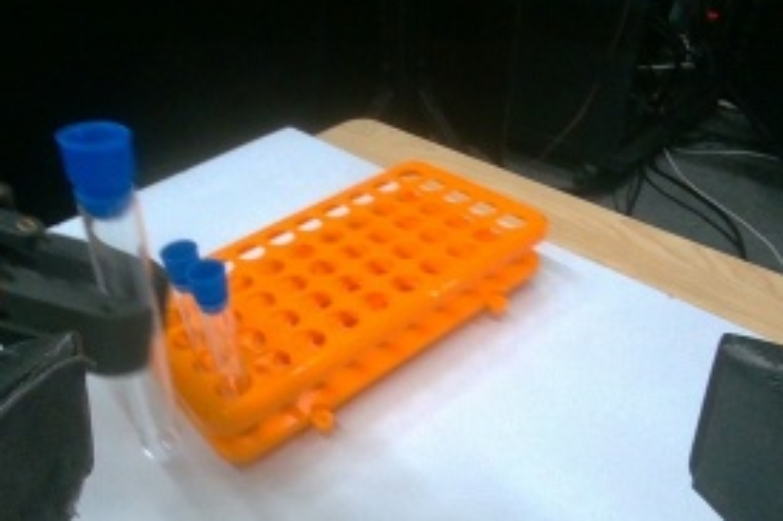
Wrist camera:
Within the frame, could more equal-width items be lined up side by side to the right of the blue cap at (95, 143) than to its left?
Yes.

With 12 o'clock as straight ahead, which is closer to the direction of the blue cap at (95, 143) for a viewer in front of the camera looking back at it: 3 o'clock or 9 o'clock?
3 o'clock.

